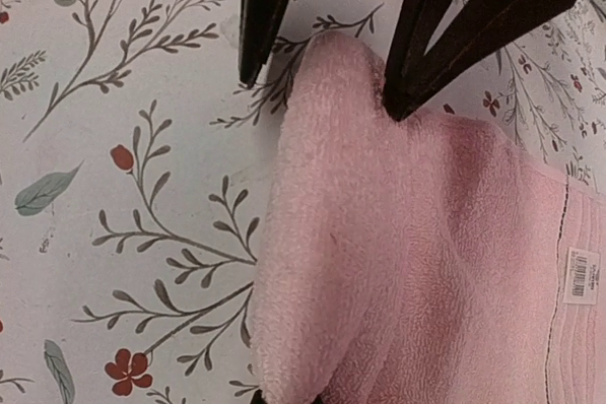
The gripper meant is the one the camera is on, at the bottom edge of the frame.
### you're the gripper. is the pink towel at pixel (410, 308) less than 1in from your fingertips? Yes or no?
no

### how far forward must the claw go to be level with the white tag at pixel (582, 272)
62mm

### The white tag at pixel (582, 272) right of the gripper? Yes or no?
yes

